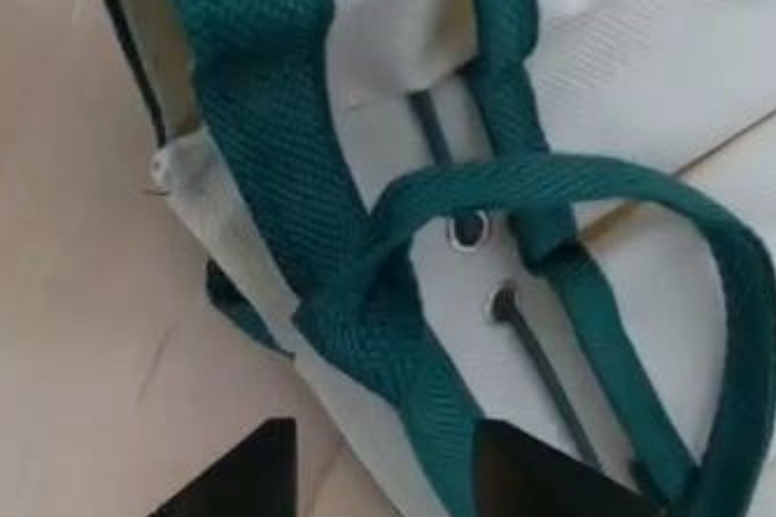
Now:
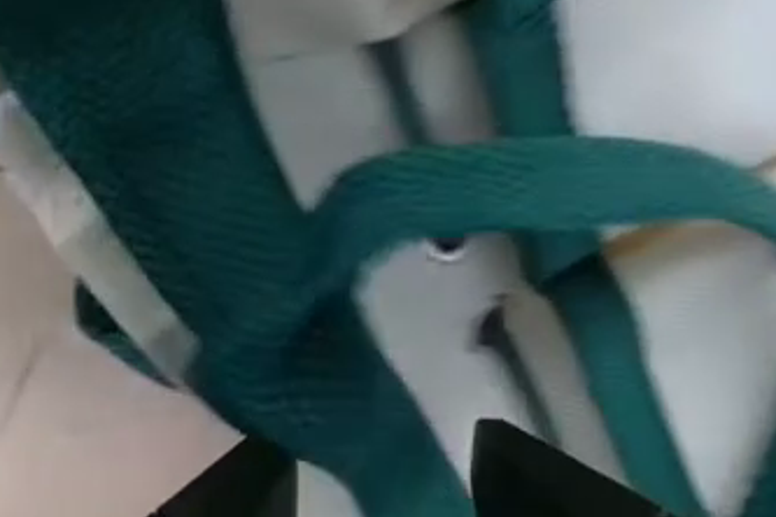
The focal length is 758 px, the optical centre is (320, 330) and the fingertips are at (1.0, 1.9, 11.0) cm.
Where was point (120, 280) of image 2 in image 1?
[246, 266]
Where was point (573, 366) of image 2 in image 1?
[567, 331]
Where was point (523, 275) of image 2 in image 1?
[521, 261]
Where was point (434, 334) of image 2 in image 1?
[462, 311]
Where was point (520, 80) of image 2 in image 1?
[505, 116]
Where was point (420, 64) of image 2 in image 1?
[441, 108]
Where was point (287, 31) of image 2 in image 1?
[359, 88]
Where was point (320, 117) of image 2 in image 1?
[377, 147]
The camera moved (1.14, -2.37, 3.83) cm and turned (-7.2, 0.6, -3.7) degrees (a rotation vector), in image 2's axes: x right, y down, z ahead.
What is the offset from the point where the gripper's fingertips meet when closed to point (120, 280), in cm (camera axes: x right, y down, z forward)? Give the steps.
In image 1: (246, 266)
Lens distortion: small
With the camera's turn undone = (246, 266) rotated by (7.2, -0.6, 3.7) degrees = (244, 163)
Parallax in x = 244 - 120 = 124 px
Pixels from centre = 244 - 320 = -76 px
Depth = (focal length · move right - pixels from centre · move ahead) / parallax = (758 · 1.14 - (-76) · 3.83) / 124 = (864.12 - (-291.08)) / 124 = 1155.2 / 124 = 9.3 cm
Right of the camera = (x - centre x) · depth / focal length = (120 - 320) · 9.3 / 758 = -2.5 cm
Down from the camera = (y - centre y) · depth / focal length = (280 - 330) · 9.3 / 758 = -0.6 cm
From the fingertips = (right, down, depth) - fingertips = (-2.5, -0.6, 9.3) - (1.0, 1.9, 11.0) = (-3.5, -2.5, -1.7) cm
Between the fingers? no
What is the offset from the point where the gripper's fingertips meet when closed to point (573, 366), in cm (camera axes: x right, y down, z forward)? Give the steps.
In image 1: (567, 331)
Lens distortion: small
With the camera's turn undone = (567, 331) rotated by (7.2, -0.6, 3.7) degrees = (562, 251)
Parallax in y = 251 - 366 = -115 px
Pixels from centre = 251 - 330 = -79 px
Depth = (focal length · move down - pixels from centre · move ahead) / parallax = (758 · (-2.37) - (-79) · 3.83) / (-115) = (-1796.46 - (-302.57)) / (-115) = -1493.89 / (-115) = 13.0 cm
Right of the camera = (x - centre x) · depth / focal length = (573 - 320) · 13.0 / 758 = 4.3 cm
Down from the camera = (y - centre y) · depth / focal length = (366 - 330) · 13.0 / 758 = 0.6 cm
From the fingertips = (right, down, depth) - fingertips = (4.3, 0.6, 13.0) - (1.0, 1.9, 11.0) = (3.3, -1.3, 2.0) cm
Between the fingers? no
